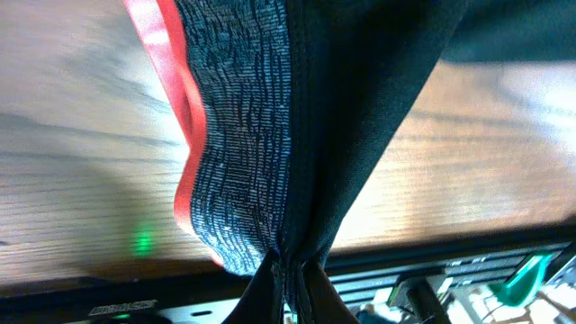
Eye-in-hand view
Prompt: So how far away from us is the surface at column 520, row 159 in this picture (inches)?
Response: 8.7 in from the camera.

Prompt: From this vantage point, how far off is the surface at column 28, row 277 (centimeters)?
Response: Estimated at 21.0 cm.

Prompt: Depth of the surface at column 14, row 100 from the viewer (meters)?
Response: That's 0.135 m.

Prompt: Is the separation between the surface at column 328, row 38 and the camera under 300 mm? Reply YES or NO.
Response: YES

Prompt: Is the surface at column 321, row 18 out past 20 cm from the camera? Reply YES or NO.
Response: NO

